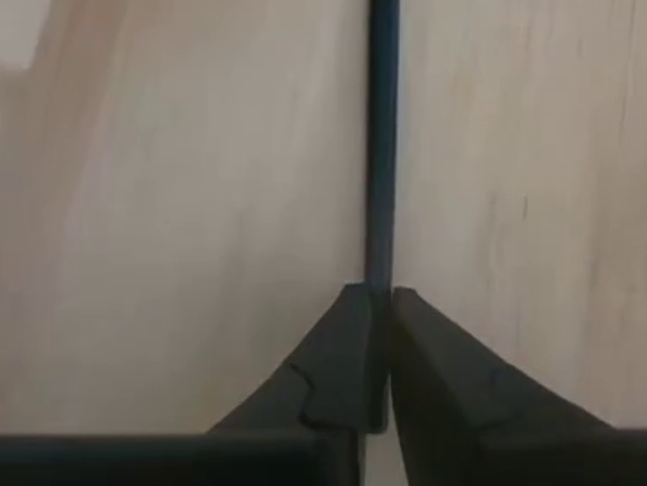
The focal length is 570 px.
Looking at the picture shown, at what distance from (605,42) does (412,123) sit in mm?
40

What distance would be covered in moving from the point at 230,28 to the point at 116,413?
6.0 centimetres

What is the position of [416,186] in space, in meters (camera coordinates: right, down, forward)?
(0.014, -0.009, 0.088)

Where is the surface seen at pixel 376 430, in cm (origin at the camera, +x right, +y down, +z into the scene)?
(0.8, 2.9, 8.9)

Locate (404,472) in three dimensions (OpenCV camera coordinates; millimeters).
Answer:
(13, 38, 96)

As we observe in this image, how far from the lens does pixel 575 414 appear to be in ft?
0.21

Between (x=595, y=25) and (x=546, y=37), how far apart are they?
10 mm

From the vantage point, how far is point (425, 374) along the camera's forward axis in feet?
0.26

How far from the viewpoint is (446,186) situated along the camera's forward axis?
0.09m

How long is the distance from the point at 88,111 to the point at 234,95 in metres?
0.02

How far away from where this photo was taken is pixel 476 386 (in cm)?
6.9

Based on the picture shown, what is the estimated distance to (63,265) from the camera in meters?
0.09

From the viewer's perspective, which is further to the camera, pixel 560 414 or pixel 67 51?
pixel 67 51

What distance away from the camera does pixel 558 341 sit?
9.5 centimetres

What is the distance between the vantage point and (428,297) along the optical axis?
0.09 meters

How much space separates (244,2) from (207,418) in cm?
6.4

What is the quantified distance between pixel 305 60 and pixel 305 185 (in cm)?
2.0

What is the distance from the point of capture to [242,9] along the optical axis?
89 mm

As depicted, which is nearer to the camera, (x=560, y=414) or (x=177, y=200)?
(x=560, y=414)

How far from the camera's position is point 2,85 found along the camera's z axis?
0.09 m
